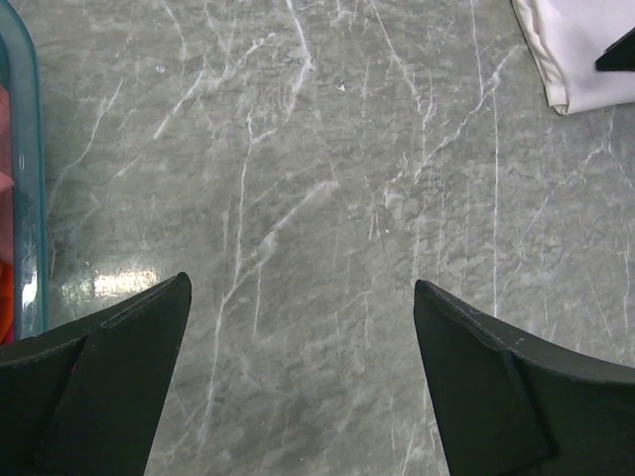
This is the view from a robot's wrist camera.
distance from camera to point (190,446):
28.6 cm
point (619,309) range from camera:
49.0 cm
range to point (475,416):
9.2 cm
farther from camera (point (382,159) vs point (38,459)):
point (382,159)
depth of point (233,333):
31.5 cm
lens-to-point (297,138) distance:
37.4 cm
